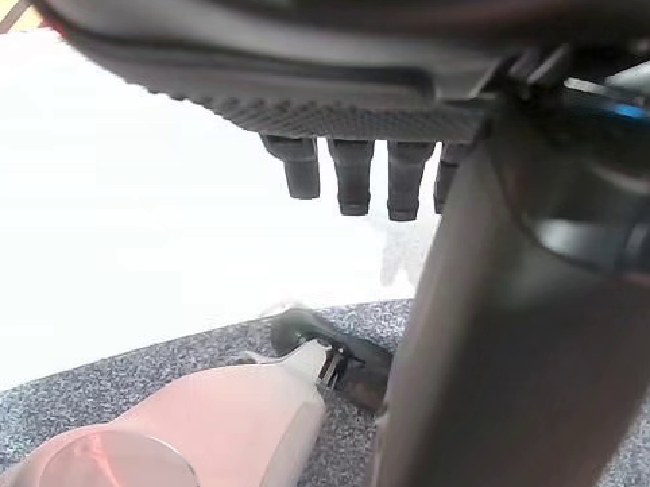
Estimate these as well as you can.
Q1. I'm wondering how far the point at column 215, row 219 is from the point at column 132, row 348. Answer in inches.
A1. They're about 7.2 in apart.

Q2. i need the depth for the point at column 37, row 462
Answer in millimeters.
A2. Looks like 177 mm.

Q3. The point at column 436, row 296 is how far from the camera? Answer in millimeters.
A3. About 71 mm from the camera.

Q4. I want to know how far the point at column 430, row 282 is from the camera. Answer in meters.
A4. The depth is 0.073 m.

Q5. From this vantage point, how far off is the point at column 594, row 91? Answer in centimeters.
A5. I'd say 5.8 cm.

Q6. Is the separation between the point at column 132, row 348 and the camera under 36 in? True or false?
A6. True.

